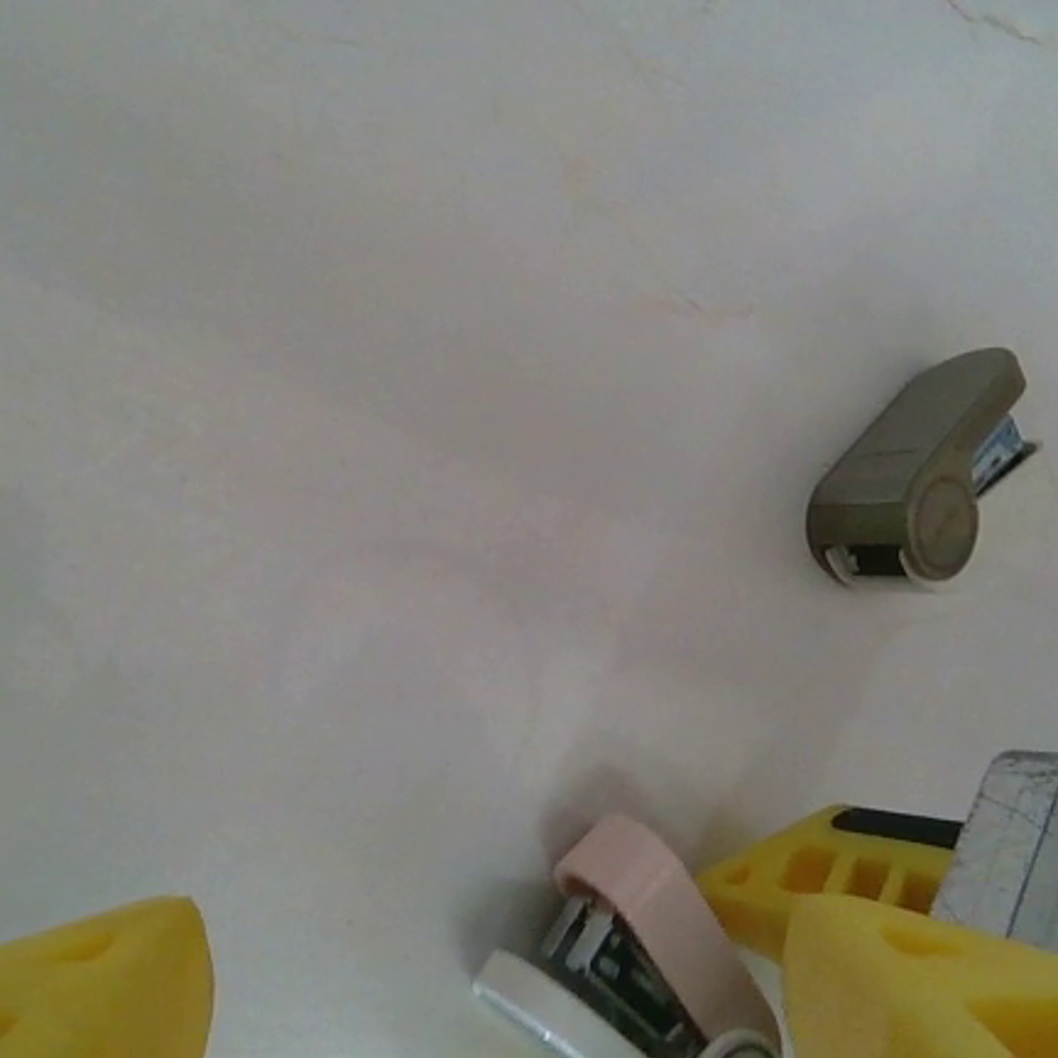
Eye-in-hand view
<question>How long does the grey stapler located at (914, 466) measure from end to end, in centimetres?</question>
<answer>6.3 centimetres</answer>
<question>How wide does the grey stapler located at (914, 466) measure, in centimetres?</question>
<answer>3.4 centimetres</answer>
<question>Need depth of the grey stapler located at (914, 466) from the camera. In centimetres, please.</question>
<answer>20.7 centimetres</answer>
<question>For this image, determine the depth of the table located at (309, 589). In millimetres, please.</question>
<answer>166 millimetres</answer>
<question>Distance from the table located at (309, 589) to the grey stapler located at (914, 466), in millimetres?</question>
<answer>132 millimetres</answer>
